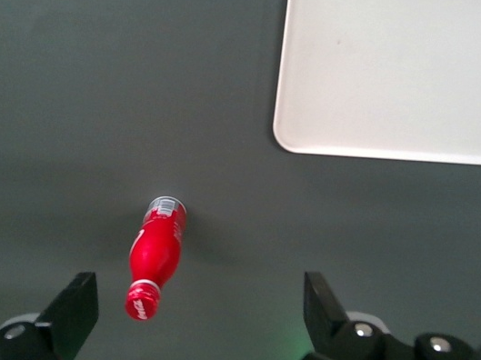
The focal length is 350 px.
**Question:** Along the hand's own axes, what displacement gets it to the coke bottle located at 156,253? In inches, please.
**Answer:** Go 2.1 inches to the left, 2.7 inches down and 7.7 inches forward.

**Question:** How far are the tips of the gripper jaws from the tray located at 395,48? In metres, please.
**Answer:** 0.388 metres in a straight line.

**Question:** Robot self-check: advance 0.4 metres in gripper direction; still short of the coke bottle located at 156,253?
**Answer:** Nope.

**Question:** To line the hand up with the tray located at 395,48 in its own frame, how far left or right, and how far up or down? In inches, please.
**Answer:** To center the tray located at 395,48 on the tool axis, the gripper moves 8.7 inches to the right and 5.9 inches up.

